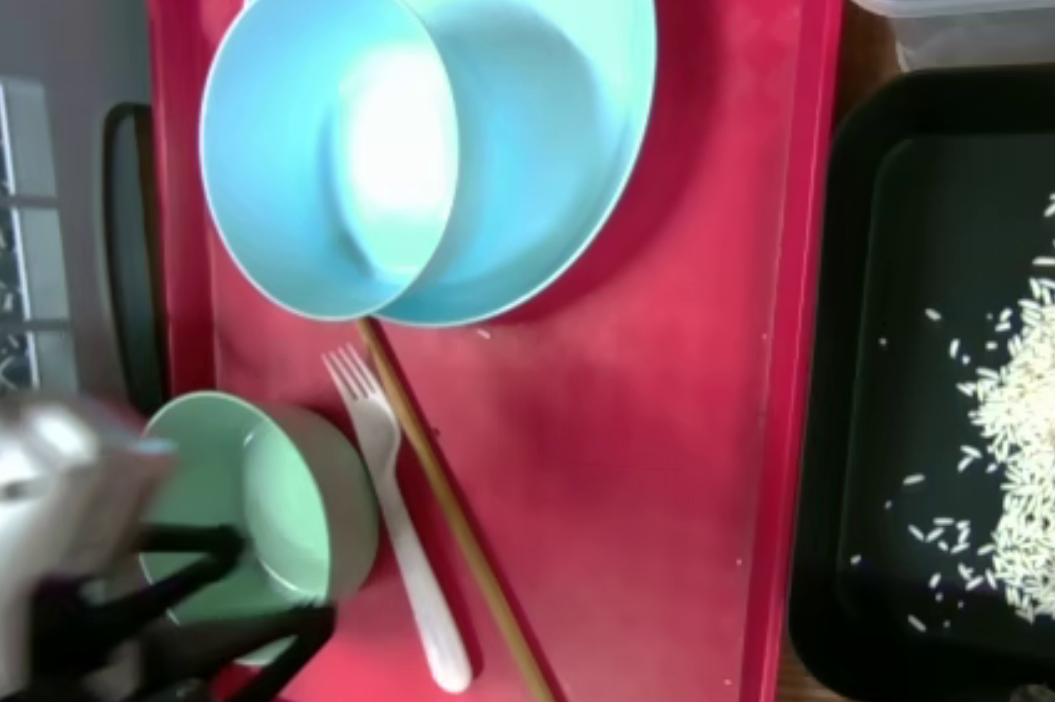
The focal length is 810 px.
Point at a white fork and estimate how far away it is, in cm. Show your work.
Position in the image: (359, 389)
Opposite edges: (345, 346), (463, 688)
Size in the image = √((463 − 345)² + (688 − 346)²) = 362 px
Physical size ≈ 16.0 cm
Distance from the camera = focal length × physical size / size in the image = 810 × 16.0 / 362 = 35.8 cm
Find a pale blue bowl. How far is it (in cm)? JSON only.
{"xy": [327, 138], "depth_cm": 33.8}
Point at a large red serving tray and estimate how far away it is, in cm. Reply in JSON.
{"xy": [613, 407], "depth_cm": 31.3}
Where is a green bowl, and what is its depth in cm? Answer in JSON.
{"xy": [272, 476], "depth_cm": 38.5}
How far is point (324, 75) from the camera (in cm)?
32.8
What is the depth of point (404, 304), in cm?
32.2
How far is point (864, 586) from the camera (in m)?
0.28
